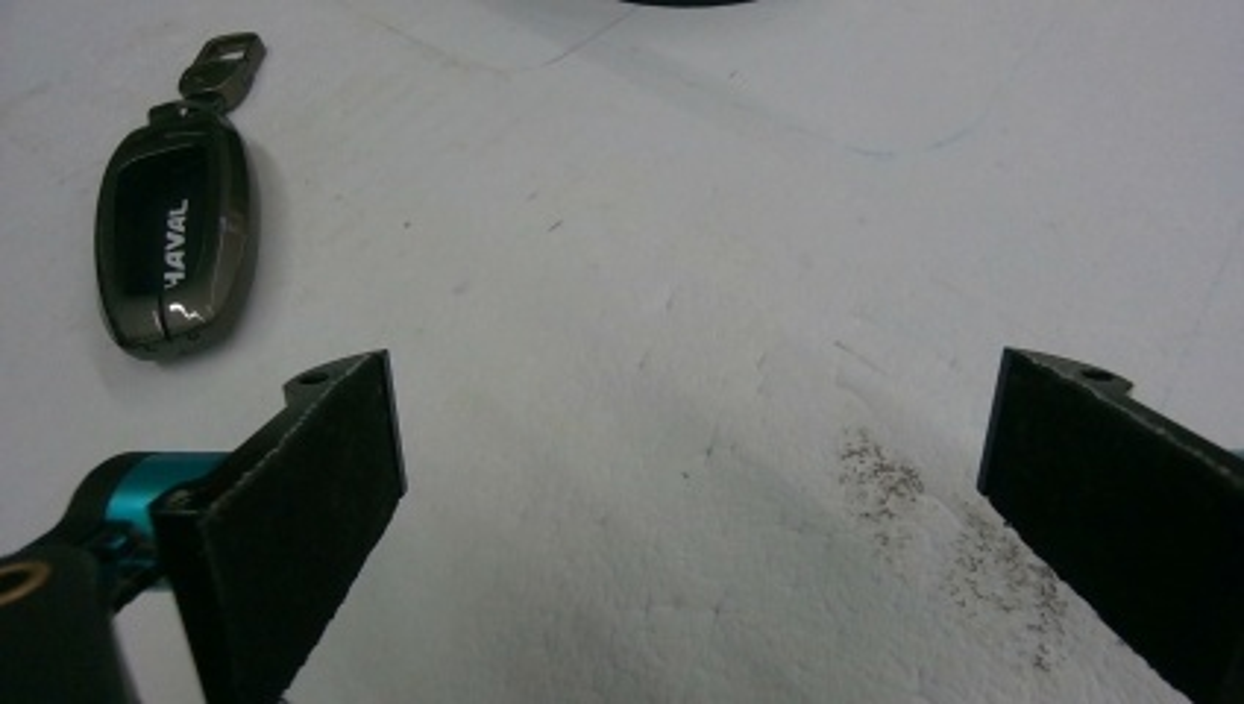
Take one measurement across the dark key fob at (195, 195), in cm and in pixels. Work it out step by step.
Physical span ~ 4.0 cm
Edge pixels: (100, 192), (249, 198)
Span in the image = sqrt((249 - 100)**2 + (198 - 192)**2) = 149 px
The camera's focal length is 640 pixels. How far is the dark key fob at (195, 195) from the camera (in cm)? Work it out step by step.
Depth = focal length * physical span / span in the image = 640 * 4.0 / 149 = 17.2 cm
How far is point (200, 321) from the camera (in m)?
0.16
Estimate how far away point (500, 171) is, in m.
0.20
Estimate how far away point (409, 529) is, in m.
0.14
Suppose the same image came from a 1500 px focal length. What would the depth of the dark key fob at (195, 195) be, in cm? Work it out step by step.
Depth = focal length * physical span / span in the image = 1500 * 4.0 / 149 = 40.3 cm
